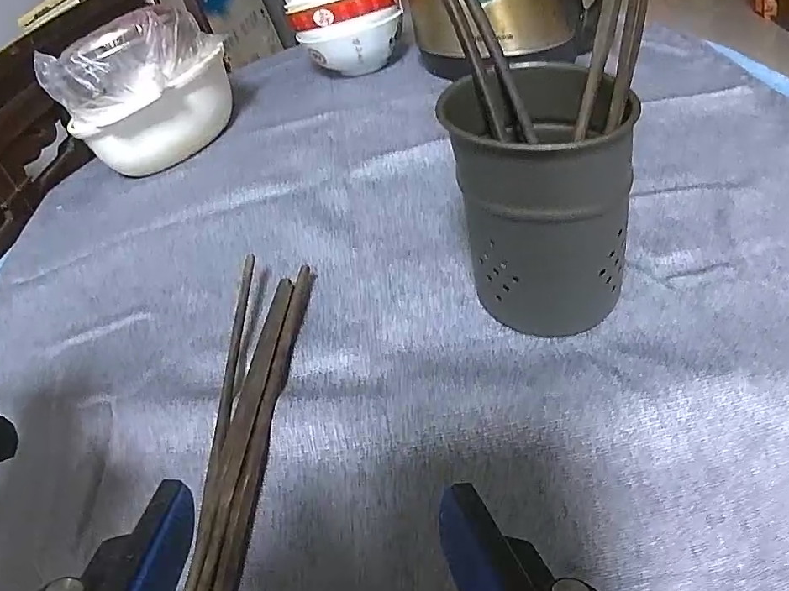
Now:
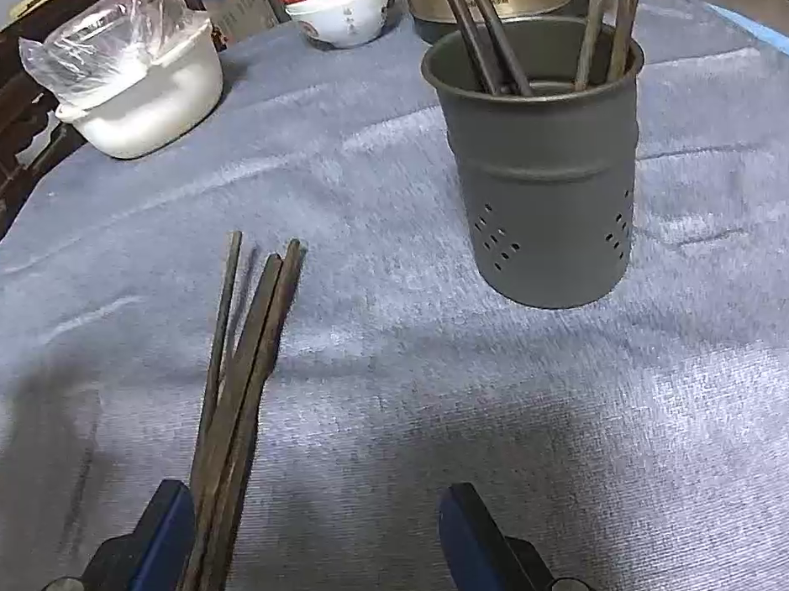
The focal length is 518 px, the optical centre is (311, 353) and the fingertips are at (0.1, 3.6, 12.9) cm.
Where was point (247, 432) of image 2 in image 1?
[260, 447]
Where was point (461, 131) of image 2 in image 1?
[470, 172]
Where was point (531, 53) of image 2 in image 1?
[536, 98]
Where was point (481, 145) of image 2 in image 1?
[488, 187]
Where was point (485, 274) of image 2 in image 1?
[485, 303]
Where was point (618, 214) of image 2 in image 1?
[612, 251]
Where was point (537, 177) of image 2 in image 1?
[538, 217]
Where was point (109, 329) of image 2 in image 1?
[120, 344]
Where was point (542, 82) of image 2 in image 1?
[545, 124]
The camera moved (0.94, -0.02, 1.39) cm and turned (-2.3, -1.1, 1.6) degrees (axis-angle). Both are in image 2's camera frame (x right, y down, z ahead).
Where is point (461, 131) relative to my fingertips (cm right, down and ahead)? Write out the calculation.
In image 1: (470, 172)
Lens distortion: significant, but it mostly cancels in the depth
Corrected for the turn = (470, 172) rotated by (2.3, 1.1, -1.6) degrees = (478, 143)
Shift in x = 478 - 461 = 17 px
Pixels from centre = 478 - 311 = 167 px
Depth = (focal length · move right - pixels from centre · move ahead) / shift = (518 · 0.94 - 167 · 1.39) / 17 = (486.92 - 232.13) / 17 = 254.79 / 17 = 15.0 cm
Right of the camera ≈ 4.8 cm
Down from the camera ≈ -7.1 cm
Offset = (right, down, depth) - fingertips = (4.8, -7.1, 15.0) - (0.1, 3.6, 12.9) = (4.7, -10.7, 2.1) cm
Between the fingers? no
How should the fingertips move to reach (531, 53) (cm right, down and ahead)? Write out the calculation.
In image 1: (536, 98)
Lens distortion: too large to triangulate
Estimated depth ≈ 17.3 cm
Right of the camera ≈ 9.1 cm
Down from the camera ≈ -12.4 cm
Offset = (right, down, depth) - fingertips = (9.1, -12.4, 17.3) - (0.1, 3.6, 12.9) = (9.0, -16.0, 4.4) cm
Between the fingers? no
